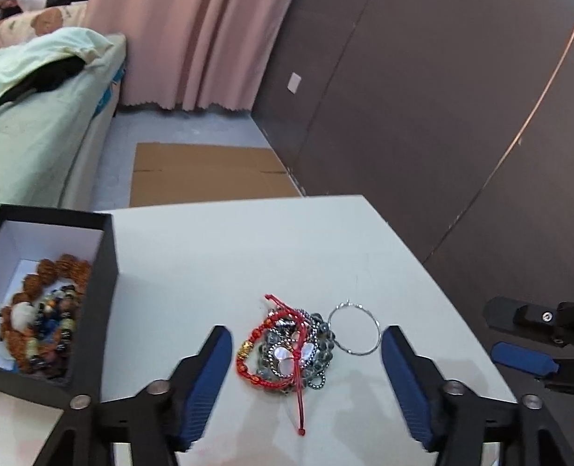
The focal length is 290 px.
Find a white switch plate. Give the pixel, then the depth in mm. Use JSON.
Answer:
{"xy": [295, 81], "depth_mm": 1218}

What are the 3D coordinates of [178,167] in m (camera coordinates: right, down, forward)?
(-0.437, -0.267, 1.082)

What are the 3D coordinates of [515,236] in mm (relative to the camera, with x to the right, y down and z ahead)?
(476, -3, 463)

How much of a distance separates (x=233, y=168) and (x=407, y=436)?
3.804ft

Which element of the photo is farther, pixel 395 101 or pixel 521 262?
pixel 395 101

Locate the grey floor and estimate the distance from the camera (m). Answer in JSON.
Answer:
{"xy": [190, 129], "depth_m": 1.354}

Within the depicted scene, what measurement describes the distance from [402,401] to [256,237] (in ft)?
0.703

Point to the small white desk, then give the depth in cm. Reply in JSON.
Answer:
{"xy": [246, 248], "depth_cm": 26.0}

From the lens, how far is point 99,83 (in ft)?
2.014

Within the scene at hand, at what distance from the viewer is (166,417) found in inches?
2.45

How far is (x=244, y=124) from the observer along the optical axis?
1576 millimetres

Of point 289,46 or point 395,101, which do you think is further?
point 289,46

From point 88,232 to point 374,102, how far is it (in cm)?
87.0

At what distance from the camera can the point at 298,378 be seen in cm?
16.9

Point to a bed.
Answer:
(8, 155)

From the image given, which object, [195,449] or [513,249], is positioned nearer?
[195,449]

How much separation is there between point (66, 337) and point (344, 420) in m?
0.181

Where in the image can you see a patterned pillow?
(45, 20)

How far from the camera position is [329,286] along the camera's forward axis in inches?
10.09

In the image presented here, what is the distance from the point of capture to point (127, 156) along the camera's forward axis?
104.2 centimetres

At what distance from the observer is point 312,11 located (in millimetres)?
1068

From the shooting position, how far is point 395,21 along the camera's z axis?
2.254 feet
